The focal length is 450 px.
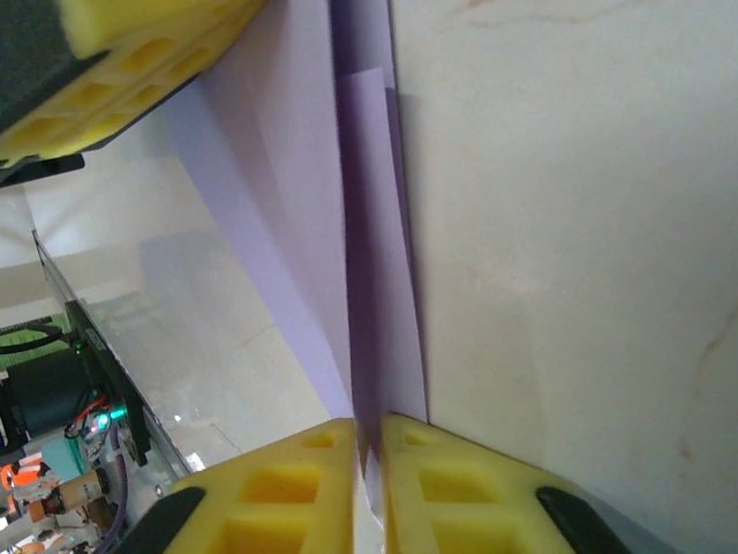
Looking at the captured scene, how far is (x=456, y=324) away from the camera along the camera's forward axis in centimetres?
7.4

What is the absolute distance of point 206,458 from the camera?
0.732 feet

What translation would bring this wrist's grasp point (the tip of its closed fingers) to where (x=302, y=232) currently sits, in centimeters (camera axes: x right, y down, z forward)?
(-1.5, -4.3, 0.5)

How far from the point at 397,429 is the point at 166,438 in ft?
0.841

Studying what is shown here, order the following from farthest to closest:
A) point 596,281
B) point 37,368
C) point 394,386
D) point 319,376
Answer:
point 37,368 > point 319,376 > point 394,386 > point 596,281

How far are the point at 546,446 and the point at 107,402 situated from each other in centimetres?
40.4

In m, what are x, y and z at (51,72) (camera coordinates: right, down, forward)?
(-0.044, -0.028, 0.062)

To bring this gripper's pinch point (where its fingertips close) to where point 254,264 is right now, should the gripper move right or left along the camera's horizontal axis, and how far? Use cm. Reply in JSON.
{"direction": "left", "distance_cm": 3.2}

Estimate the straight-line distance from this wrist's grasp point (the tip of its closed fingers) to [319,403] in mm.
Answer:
27

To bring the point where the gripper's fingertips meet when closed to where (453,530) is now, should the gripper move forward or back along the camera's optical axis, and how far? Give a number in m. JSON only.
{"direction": "back", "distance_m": 0.036}

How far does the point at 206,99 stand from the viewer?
0.116 metres

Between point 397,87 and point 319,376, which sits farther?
point 319,376

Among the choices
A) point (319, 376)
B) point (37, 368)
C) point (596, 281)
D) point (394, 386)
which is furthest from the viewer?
point (37, 368)

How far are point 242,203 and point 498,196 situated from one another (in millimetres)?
76

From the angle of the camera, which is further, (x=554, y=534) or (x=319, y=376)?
(x=319, y=376)

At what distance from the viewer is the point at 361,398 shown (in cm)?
9.7

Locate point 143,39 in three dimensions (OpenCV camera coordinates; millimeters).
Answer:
(-32, -34, 65)

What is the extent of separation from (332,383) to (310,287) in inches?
0.93

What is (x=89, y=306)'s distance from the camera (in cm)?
39.3

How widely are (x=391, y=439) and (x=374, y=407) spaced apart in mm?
15

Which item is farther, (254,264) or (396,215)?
(254,264)

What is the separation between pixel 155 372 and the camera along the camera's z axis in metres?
0.260

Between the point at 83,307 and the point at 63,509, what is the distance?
45.2 cm

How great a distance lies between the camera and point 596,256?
0.054m

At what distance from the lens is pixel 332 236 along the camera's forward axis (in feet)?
0.296

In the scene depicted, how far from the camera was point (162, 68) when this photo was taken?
0.079 m

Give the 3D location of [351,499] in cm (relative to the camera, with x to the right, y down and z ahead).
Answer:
(-0.2, 3.3, 6.7)
